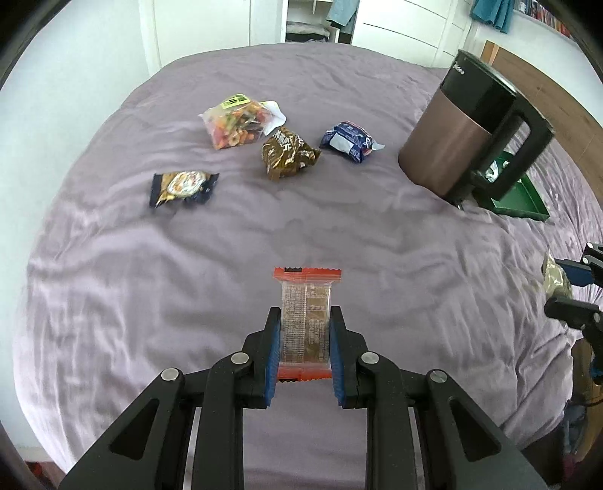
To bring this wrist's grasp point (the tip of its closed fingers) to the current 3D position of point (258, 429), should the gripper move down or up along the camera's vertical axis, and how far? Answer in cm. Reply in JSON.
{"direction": "down", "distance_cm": 9.8}

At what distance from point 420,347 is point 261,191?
23.7 cm

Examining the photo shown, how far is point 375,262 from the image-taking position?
22.4cm

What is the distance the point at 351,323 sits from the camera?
19.2cm

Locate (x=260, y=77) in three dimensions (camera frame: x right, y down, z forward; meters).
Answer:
(-0.107, -0.470, 0.475)

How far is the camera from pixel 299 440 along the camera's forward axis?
0.452 feet

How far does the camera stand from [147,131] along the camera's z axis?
0.327 m

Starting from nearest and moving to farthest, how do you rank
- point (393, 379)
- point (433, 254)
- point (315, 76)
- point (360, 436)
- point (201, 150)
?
1. point (393, 379)
2. point (360, 436)
3. point (433, 254)
4. point (201, 150)
5. point (315, 76)

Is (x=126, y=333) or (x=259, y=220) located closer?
(x=126, y=333)

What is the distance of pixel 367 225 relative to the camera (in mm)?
248

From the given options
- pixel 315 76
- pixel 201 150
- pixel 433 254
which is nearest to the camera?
pixel 433 254

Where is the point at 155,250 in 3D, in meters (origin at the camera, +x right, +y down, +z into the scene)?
(-0.148, -0.006, 0.206)

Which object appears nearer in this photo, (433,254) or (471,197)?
(433,254)

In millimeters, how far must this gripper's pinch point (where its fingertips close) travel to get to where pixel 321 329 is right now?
24

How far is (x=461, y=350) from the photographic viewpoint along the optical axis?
7.09 inches

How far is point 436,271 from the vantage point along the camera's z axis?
0.225 metres

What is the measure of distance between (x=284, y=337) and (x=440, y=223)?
261 mm

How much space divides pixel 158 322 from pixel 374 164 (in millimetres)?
331

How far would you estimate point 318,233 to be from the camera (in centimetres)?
23.8

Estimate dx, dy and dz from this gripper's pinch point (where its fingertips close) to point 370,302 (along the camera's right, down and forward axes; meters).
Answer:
(0.064, 0.008, 0.072)

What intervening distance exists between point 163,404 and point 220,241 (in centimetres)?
18.7

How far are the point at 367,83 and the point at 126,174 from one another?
0.623 meters

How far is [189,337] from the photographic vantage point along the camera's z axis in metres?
0.170

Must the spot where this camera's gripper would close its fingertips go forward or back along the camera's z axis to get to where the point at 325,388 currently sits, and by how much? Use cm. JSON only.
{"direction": "forward", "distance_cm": 3.1}

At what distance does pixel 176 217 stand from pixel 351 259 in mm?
195

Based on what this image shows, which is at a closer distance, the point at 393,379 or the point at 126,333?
the point at 393,379

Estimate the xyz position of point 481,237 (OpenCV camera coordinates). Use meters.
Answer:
(0.262, -0.026, 0.262)
